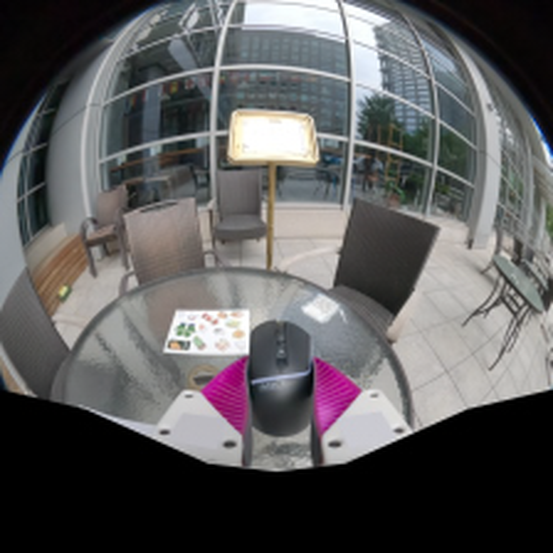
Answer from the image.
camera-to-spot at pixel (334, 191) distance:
2.89 meters
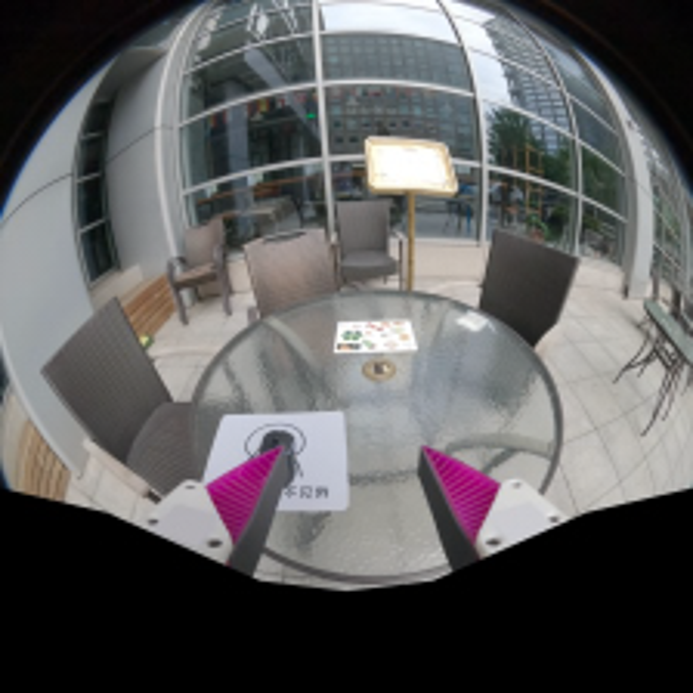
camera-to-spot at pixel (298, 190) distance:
2.73 meters
